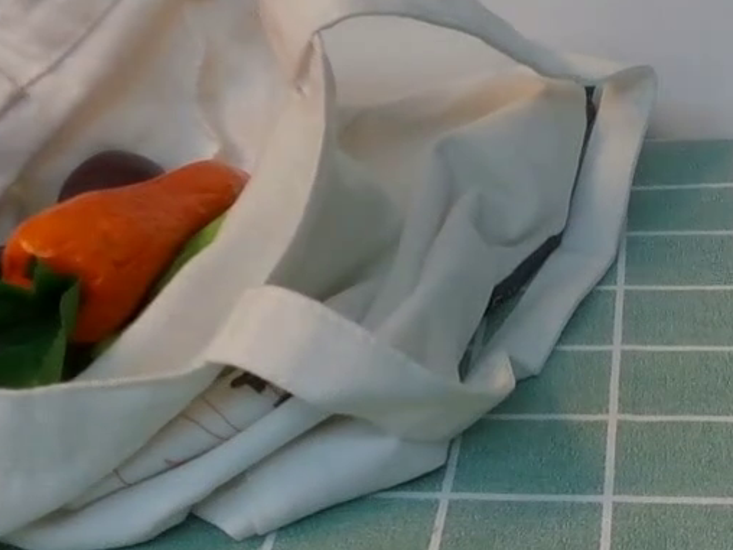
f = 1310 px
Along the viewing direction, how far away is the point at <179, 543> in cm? 37.4
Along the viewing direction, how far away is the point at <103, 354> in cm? 39.3
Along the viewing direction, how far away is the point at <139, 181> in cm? 46.5
